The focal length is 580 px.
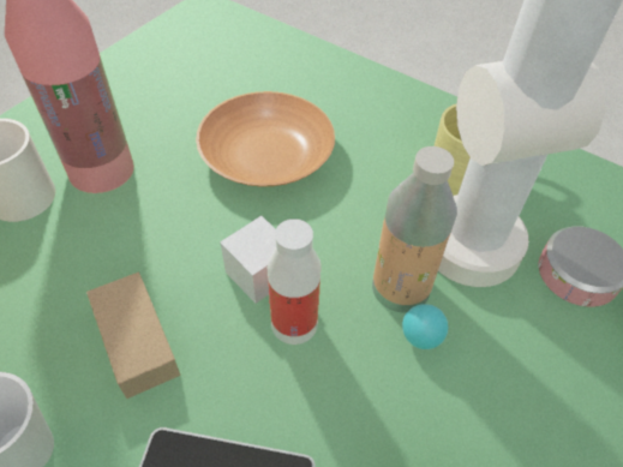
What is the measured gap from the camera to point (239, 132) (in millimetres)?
730

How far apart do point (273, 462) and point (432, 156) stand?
28.3cm

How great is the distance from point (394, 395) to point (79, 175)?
41.6cm

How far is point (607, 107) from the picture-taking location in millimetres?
1858

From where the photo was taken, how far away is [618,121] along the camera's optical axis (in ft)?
5.955

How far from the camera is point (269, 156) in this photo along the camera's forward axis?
0.708 meters

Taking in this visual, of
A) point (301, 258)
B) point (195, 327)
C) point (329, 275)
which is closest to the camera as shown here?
point (301, 258)

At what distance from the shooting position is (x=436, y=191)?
1.515 feet

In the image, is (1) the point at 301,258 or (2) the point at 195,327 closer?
(1) the point at 301,258

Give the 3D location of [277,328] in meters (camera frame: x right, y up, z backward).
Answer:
(-0.032, -0.089, -0.541)

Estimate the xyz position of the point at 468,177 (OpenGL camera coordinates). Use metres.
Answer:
(0.147, 0.053, -0.538)

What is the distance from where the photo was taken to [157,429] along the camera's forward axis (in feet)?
1.615

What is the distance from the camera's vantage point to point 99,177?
0.652 metres

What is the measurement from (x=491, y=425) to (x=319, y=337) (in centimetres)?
17.6

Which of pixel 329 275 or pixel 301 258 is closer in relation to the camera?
pixel 301 258

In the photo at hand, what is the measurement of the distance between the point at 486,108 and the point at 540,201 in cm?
26.3

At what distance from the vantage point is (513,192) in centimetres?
51.5
